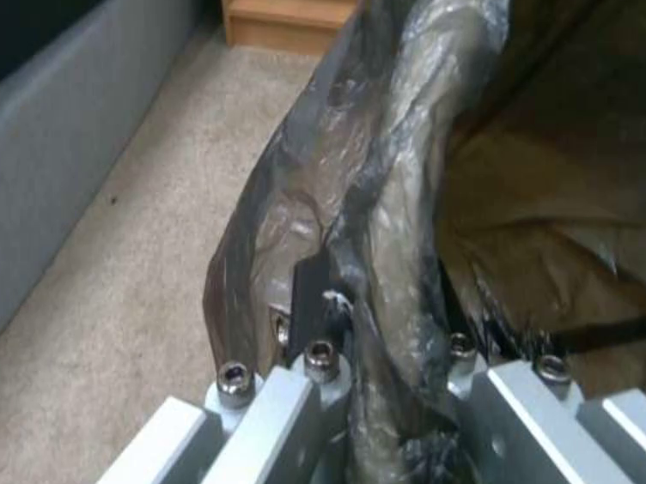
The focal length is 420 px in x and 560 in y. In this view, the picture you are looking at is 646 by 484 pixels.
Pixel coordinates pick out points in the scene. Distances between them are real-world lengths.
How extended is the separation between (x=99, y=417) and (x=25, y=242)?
20.3 cm

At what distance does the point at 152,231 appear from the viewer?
0.57 m

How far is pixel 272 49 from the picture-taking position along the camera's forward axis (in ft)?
2.85

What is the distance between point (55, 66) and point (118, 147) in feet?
0.49

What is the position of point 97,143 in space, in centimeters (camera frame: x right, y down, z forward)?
(-33.3, -10.9, 60.0)

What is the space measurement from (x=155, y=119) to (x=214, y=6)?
33.0 centimetres

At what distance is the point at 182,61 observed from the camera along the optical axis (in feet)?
2.71

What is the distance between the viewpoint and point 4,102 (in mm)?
448

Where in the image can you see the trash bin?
(411,160)

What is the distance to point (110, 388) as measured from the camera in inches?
17.09

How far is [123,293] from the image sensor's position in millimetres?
505

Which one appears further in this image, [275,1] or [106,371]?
[275,1]

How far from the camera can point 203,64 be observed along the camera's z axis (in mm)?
828

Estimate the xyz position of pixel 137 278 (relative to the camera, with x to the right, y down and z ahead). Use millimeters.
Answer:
(-238, 35, 520)

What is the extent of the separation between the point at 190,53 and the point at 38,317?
0.52m

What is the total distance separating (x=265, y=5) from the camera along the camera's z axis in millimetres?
874

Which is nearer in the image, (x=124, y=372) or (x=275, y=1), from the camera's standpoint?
(x=124, y=372)

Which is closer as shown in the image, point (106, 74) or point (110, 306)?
point (110, 306)
